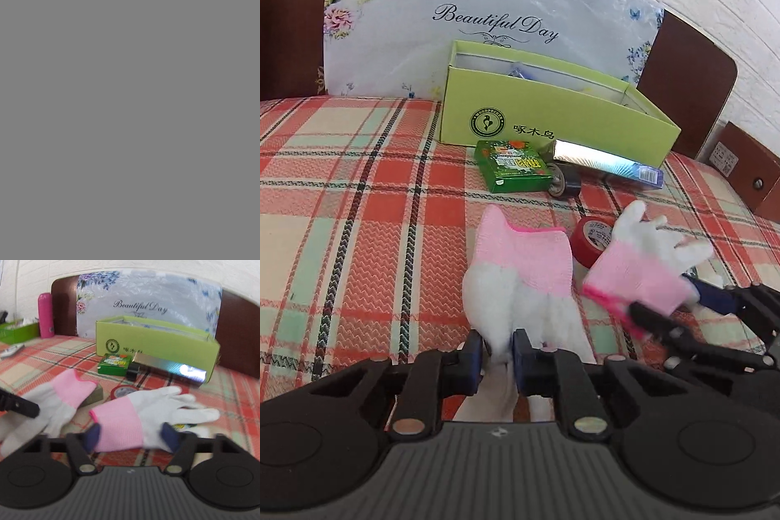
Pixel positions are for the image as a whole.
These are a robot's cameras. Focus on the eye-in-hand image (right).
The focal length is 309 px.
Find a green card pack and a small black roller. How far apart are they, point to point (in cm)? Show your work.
Green card pack: pixel (513, 166), depth ≈ 27.7 cm
Small black roller: pixel (563, 184), depth ≈ 27.1 cm
Gap across the image ≈ 4.9 cm
Depth gap = 27.7 − 27.1 = 0.6 cm
Total distance = √(gap across the image² + depth gap²) = √(4.9² + 0.6²) = 4.9 cm
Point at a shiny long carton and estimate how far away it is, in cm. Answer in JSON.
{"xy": [606, 164], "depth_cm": 30.1}
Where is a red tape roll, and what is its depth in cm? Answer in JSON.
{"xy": [592, 240], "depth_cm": 23.9}
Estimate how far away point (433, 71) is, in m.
0.370
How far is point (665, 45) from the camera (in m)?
0.346
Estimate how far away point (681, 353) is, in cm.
14.5
